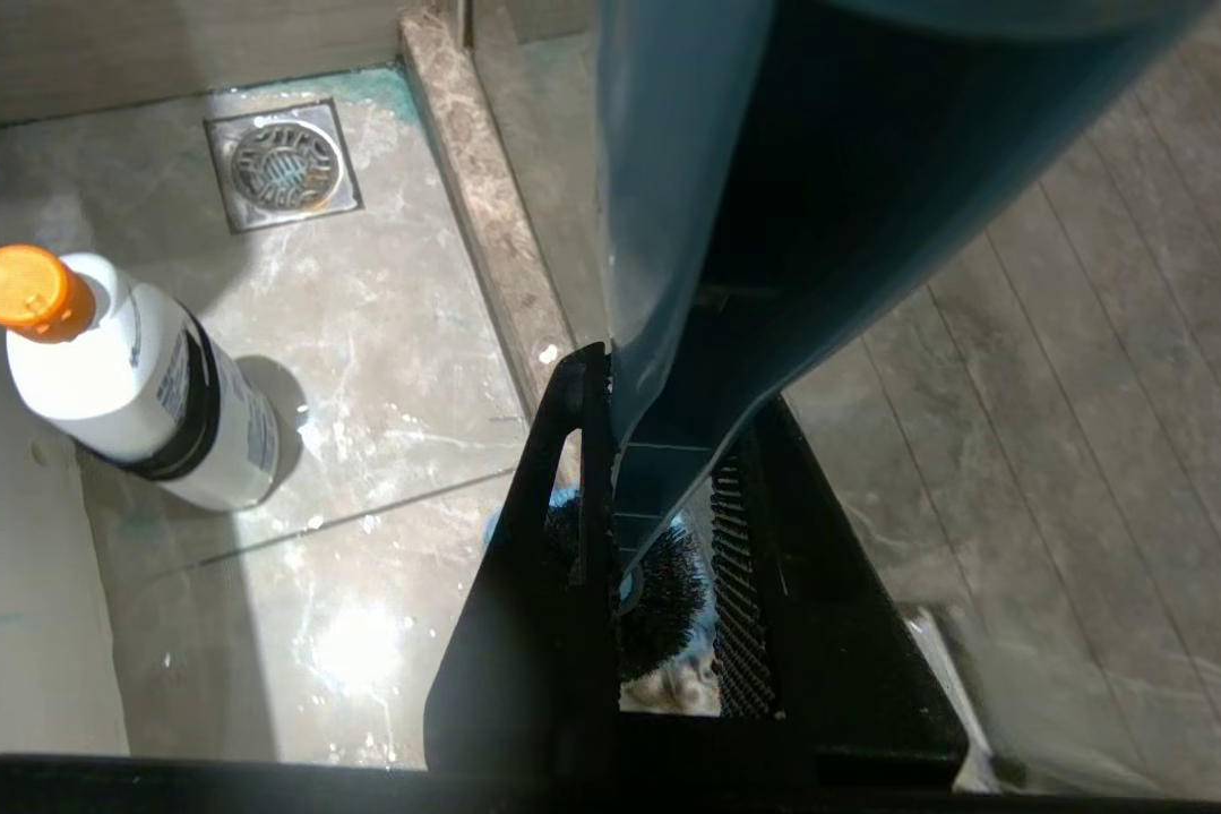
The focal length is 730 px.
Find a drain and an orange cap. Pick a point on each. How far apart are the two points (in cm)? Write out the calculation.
Drain: pixel (285, 156), depth ≈ 50.5 cm
Orange cap: pixel (28, 292), depth ≈ 23.5 cm
Offset across the image ≈ 13.8 cm
Depth offset = 50.5 - 23.5 = 27.0 cm
Distance = sqrt(offset across the image^2 + depth offset^2) = sqrt(13.8^2 + 27.0^2) = 30.3 cm
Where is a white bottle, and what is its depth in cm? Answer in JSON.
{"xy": [125, 375], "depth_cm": 28.0}
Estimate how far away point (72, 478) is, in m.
0.434
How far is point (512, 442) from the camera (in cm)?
48.7
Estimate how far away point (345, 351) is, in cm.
48.2
